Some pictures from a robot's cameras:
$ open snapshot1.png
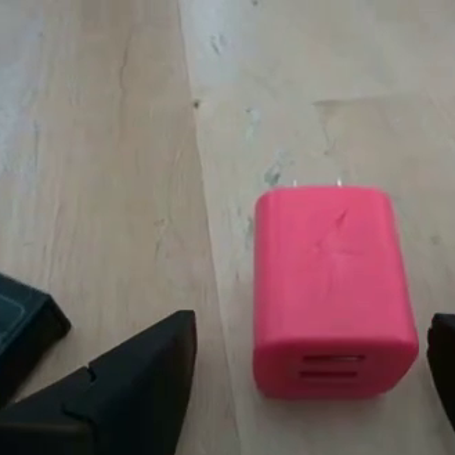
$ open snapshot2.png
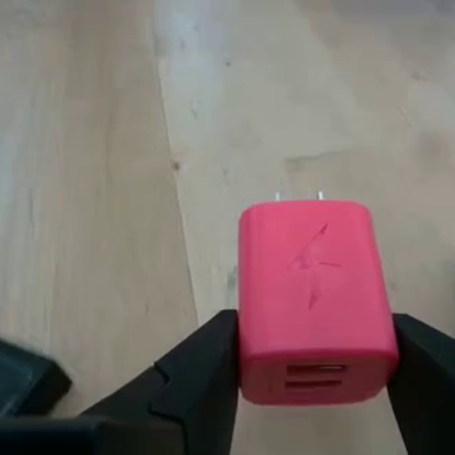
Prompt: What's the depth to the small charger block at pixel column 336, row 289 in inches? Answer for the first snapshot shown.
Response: 3.4

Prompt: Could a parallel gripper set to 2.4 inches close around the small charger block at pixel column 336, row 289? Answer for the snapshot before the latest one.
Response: Yes.

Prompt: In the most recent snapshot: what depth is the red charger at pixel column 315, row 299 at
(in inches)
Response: 3.4

